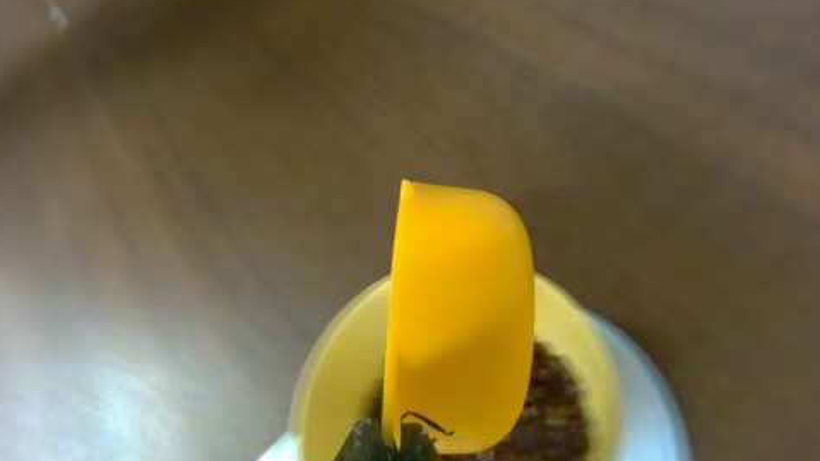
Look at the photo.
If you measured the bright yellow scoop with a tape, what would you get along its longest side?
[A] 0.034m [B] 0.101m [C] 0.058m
C
